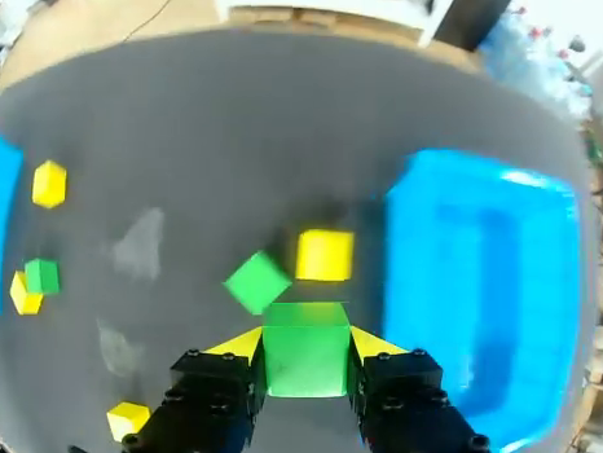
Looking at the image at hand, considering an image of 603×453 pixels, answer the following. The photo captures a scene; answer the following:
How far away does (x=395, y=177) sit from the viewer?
8.64 inches

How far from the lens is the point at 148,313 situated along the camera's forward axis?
0.639 ft

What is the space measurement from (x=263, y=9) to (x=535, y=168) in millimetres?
1466

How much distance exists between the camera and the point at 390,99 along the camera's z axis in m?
0.234

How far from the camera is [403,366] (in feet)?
0.272

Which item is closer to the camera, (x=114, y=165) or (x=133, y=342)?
(x=133, y=342)

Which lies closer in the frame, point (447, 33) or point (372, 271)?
point (372, 271)

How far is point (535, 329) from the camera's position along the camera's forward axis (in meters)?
0.170

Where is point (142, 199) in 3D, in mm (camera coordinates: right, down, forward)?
(-140, -24, 212)

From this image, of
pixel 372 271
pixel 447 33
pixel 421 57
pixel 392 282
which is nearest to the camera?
pixel 392 282

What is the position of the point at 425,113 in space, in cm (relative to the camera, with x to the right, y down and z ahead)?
(12.0, -11.3, 23.3)

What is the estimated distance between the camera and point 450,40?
1.093m

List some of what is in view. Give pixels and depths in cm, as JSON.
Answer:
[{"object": "green cube", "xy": [306, 368], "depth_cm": 10.9}]

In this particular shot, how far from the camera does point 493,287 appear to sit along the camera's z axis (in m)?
0.197

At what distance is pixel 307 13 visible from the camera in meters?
1.099

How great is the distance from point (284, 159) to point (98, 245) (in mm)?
190

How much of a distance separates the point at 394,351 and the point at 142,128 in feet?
0.902

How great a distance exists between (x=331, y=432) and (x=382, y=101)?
30.0cm
